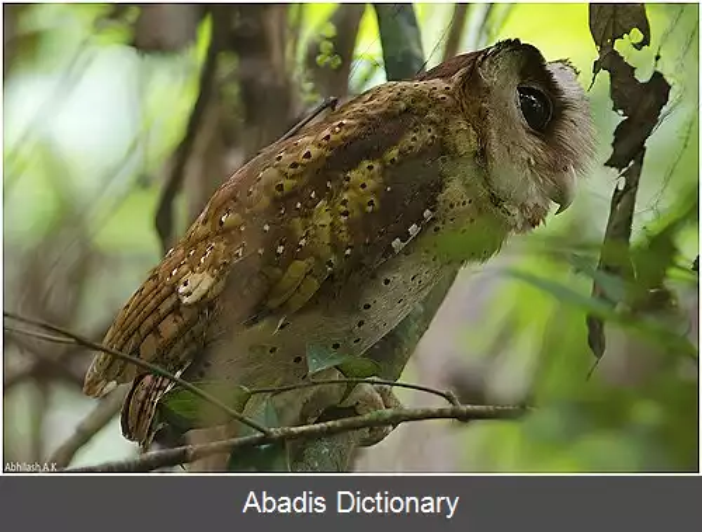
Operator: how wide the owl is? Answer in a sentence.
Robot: The true width of the owl is 9.2 centimeters.
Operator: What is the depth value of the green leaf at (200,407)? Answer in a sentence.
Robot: The camera is separated from the green leaf at (200,407) by 55.0 centimeters.
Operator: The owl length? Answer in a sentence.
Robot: From one end to the other, the owl is roughly 25.5 centimeters.
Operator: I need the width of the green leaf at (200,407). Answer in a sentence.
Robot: The green leaf at (200,407) is roughly 1.9 centimeters across.
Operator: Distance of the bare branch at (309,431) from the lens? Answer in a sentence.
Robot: The camera sees the bare branch at (309,431) at a depth of 57.1 centimeters.
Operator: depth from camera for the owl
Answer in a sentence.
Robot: From the lens, the owl is about 57.7 centimeters away.
